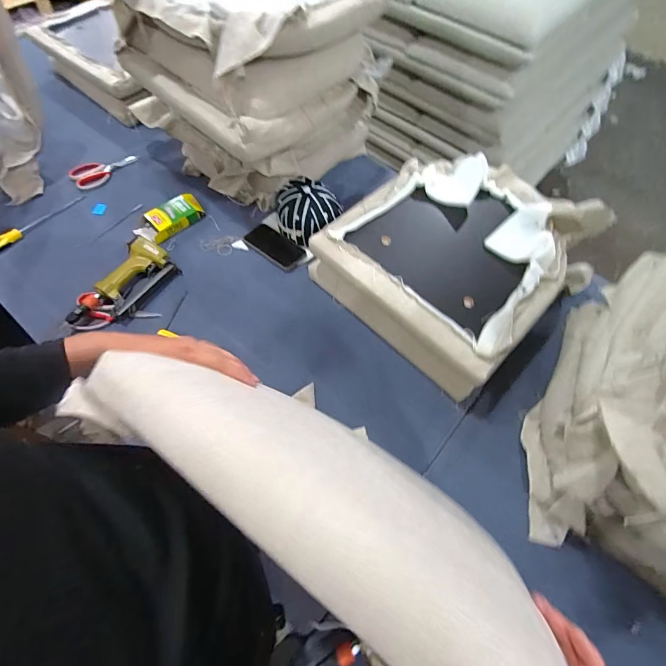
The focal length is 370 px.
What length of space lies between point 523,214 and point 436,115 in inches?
33.14

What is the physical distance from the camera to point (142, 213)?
994 millimetres

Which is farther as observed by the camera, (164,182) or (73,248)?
(164,182)

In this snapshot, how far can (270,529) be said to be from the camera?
268 millimetres

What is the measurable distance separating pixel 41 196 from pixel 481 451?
4.193 feet

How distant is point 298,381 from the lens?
31.66 inches

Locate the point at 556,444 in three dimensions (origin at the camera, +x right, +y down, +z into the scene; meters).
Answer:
(0.430, 0.214, 0.714)

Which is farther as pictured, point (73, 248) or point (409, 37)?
point (409, 37)

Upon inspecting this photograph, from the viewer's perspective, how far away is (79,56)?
112.9 centimetres

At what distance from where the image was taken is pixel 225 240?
960 mm

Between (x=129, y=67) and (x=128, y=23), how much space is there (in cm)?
10.2

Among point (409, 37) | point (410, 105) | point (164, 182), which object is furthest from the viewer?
point (410, 105)

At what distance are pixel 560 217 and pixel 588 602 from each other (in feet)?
2.32

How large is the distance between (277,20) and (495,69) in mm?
820

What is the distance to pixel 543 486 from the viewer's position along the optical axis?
68.0cm

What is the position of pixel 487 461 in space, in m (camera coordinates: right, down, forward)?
(0.297, 0.247, 0.716)

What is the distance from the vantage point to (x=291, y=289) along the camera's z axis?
35.27 inches

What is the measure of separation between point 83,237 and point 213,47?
566 millimetres

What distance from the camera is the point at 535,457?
0.71 metres

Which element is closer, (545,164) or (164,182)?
(164,182)

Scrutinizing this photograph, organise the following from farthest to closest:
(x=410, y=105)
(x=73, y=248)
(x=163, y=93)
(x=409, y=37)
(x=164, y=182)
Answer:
(x=410, y=105), (x=409, y=37), (x=164, y=182), (x=73, y=248), (x=163, y=93)

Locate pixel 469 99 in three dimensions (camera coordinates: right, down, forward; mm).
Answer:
(466, -796, 1270)

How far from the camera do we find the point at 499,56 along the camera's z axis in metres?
1.11
